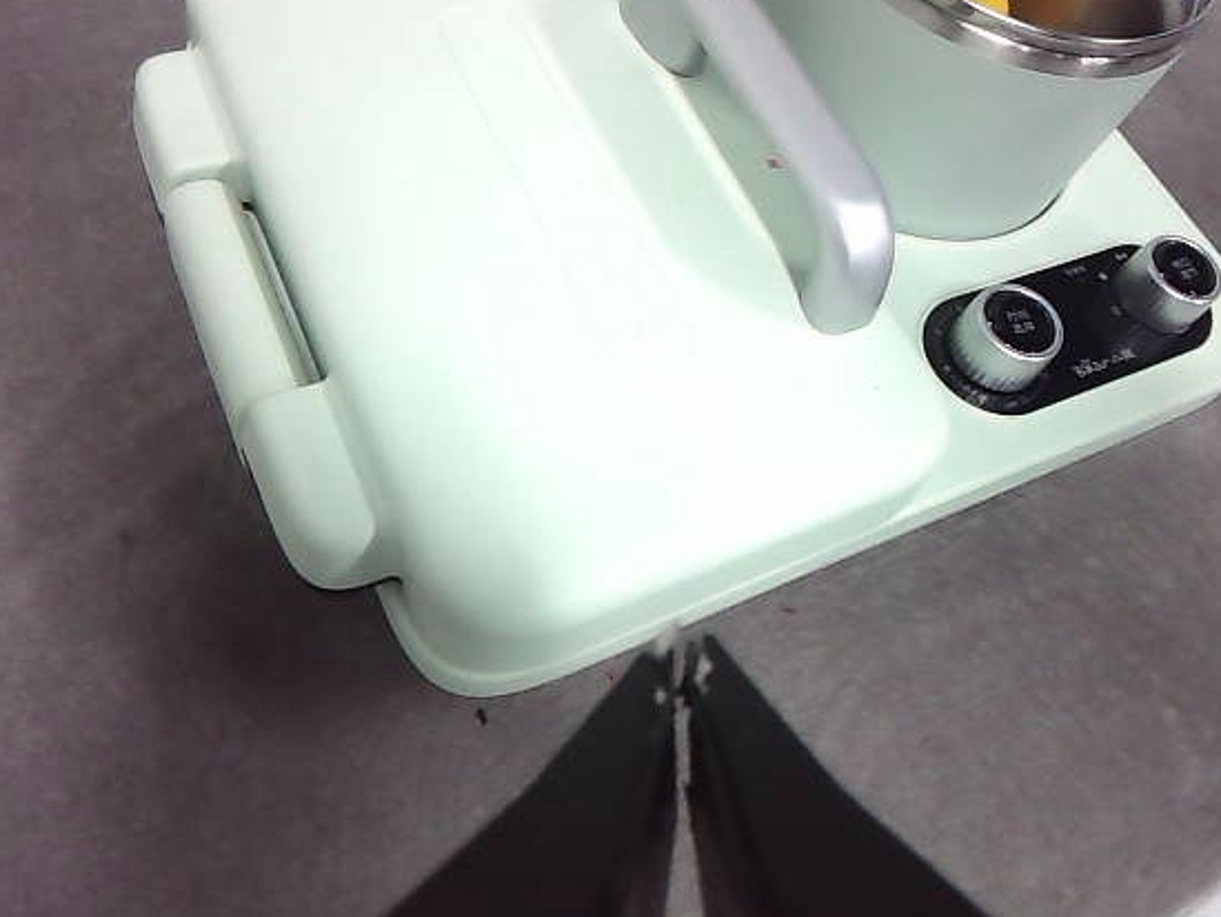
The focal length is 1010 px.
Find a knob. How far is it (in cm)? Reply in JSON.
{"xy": [1008, 334], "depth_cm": 33.9}
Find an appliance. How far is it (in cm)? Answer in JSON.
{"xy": [589, 349], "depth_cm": 28.0}
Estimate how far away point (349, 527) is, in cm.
24.9
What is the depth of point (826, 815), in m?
0.080
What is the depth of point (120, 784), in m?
0.281
